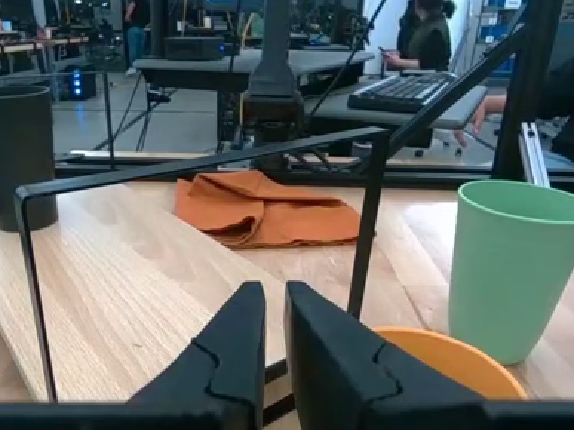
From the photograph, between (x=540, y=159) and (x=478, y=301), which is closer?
(x=478, y=301)

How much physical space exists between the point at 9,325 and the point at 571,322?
0.448 m

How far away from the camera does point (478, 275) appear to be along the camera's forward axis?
357 mm

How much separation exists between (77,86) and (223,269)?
14.894ft

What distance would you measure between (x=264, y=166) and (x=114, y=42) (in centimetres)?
428.5

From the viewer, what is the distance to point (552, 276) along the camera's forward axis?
0.340m

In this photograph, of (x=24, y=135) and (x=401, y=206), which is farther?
(x=401, y=206)

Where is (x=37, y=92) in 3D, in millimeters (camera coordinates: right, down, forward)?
(-231, -114, 422)

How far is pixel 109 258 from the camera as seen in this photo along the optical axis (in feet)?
1.325

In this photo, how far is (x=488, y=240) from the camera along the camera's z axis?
34.3cm

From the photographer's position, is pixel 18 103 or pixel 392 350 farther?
pixel 18 103

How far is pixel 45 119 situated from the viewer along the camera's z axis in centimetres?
43.3

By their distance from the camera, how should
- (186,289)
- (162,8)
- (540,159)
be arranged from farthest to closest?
(162,8), (540,159), (186,289)

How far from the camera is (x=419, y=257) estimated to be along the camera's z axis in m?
0.539

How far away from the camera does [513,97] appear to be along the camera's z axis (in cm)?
73.5

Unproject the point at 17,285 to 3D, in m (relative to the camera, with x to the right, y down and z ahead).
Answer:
(-0.212, 0.055, 0.353)

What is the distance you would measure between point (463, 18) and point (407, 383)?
4.552 metres

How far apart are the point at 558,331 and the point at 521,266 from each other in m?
0.122

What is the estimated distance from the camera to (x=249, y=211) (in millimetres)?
639

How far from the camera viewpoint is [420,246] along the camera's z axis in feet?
1.853

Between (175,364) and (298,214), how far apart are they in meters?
0.587

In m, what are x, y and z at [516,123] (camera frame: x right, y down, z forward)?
(0.327, -0.131, 0.734)

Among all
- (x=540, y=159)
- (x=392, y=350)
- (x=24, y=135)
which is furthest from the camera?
(x=540, y=159)
